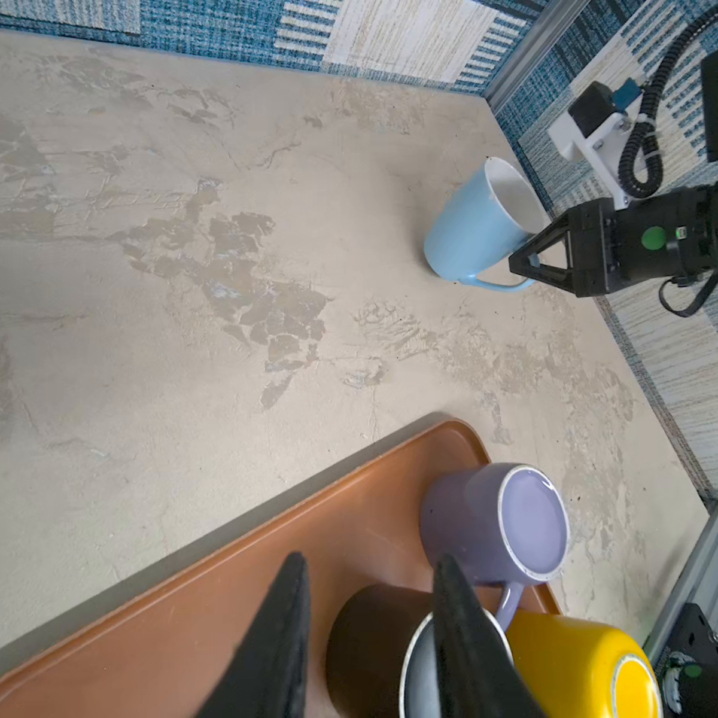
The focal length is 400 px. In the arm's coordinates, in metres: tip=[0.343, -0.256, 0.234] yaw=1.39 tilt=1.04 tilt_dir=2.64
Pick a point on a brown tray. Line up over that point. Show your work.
Brown tray: pixel (142, 664)
Where the gripper would land: (223, 580)
Offset right in the picture ≈ -0.037 m
Offset up in the picture ≈ -0.039 m
Picture right, in the arm's axes = (cos(yaw), sin(yaw)) = (cos(1.39), sin(1.39)) = (0.180, 0.984)
Picture up, in the arm's axes = (-sin(yaw), cos(yaw)) = (-0.984, 0.180)
Move = offset right * picture right + offset up * picture up = -0.037 * (0.180, 0.984) + (-0.039) * (-0.984, 0.180) = (0.032, -0.043) m
Goal = tip + move = (0.343, -0.256) + (0.032, -0.043) = (0.375, -0.299) m
Distance to move = sqrt(0.032^2 + (-0.043)^2) = 0.054 m
Lined up to begin with (within 0.02 m)? 0.054 >= 0.02, so no
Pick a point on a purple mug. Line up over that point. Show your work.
Purple mug: pixel (493, 517)
Where the gripper would land: (223, 580)
Offset right in the picture ≈ 0.160 m
Offset up in the picture ≈ 0.034 m
Picture right, in the arm's axes = (cos(yaw), sin(yaw)) = (cos(1.39), sin(1.39)) = (0.180, 0.984)
Picture up, in the arm's axes = (-sin(yaw), cos(yaw)) = (-0.984, 0.180)
Move = offset right * picture right + offset up * picture up = 0.160 * (0.180, 0.984) + 0.034 * (-0.984, 0.180) = (-0.005, 0.164) m
Goal = tip + move = (0.343, -0.256) + (-0.005, 0.164) = (0.338, -0.092) m
Distance to move = sqrt((-0.005)^2 + 0.164^2) = 0.164 m
Lined up to begin with (within 0.02 m)? 0.164 >= 0.02, so no
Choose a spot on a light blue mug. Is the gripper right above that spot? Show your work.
Light blue mug: pixel (493, 215)
Where the gripper would land: (223, 580)
Offset right in the picture ≈ 0.170 m
Offset up in the picture ≈ 0.275 m
Picture right, in the arm's axes = (cos(yaw), sin(yaw)) = (cos(1.39), sin(1.39)) = (0.180, 0.984)
Picture up, in the arm's axes = (-sin(yaw), cos(yaw)) = (-0.984, 0.180)
Move = offset right * picture right + offset up * picture up = 0.170 * (0.180, 0.984) + 0.275 * (-0.984, 0.180) = (-0.240, 0.217) m
Goal = tip + move = (0.343, -0.256) + (-0.240, 0.217) = (0.103, -0.039) m
Distance to move = sqrt((-0.240)^2 + 0.217^2) = 0.324 m
Lined up (within 0.02 m)? 0.324 >= 0.02, so no
